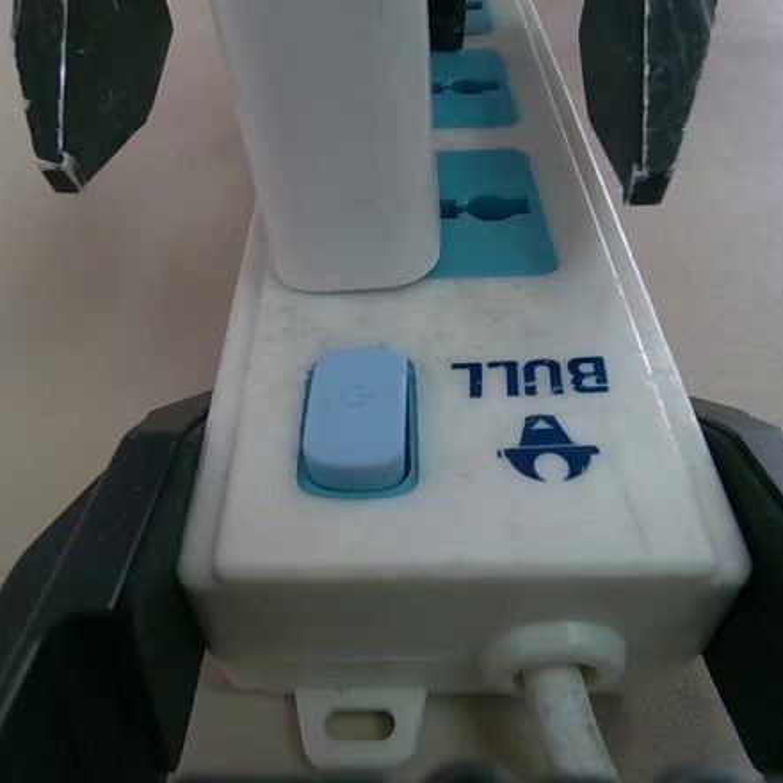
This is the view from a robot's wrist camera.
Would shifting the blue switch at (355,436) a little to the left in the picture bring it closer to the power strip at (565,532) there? no
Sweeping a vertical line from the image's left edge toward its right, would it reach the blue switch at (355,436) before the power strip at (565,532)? yes
